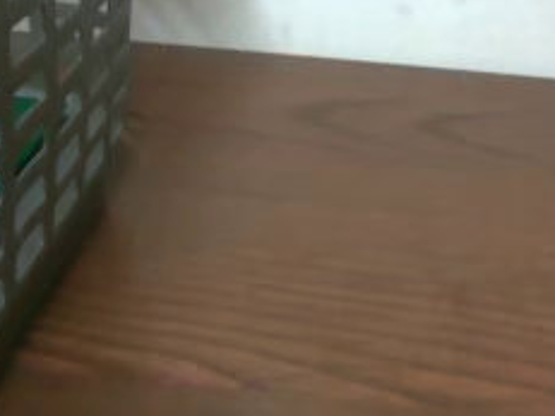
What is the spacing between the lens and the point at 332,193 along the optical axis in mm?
452

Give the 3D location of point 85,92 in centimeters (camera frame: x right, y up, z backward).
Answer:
(-8.4, 5.1, -34.5)

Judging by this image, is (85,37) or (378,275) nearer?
(85,37)

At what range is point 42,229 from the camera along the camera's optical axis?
327 millimetres

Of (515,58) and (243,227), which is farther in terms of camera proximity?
(515,58)

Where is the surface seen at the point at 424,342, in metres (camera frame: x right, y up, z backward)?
(0.067, -0.061, -0.352)

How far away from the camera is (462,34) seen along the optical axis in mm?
592

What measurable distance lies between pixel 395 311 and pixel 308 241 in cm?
6.6

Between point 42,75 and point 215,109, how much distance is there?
9.73 inches

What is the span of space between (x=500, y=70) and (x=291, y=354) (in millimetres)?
355

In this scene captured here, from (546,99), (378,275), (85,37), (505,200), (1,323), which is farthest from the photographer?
(546,99)

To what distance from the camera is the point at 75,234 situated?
1.256 ft

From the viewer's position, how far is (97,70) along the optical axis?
0.356 meters

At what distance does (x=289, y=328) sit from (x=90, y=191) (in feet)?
0.388

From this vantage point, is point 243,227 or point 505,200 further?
point 505,200

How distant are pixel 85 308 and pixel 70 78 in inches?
4.32

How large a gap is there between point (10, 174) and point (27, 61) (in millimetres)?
40

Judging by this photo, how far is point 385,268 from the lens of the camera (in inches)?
15.63

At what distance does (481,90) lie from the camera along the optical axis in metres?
0.576

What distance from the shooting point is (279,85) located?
57.1cm

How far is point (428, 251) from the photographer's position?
1.345ft

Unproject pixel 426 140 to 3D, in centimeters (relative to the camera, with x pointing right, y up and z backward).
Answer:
(9.8, 4.4, -50.9)

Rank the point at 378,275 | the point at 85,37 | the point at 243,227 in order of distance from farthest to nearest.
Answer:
1. the point at 243,227
2. the point at 378,275
3. the point at 85,37
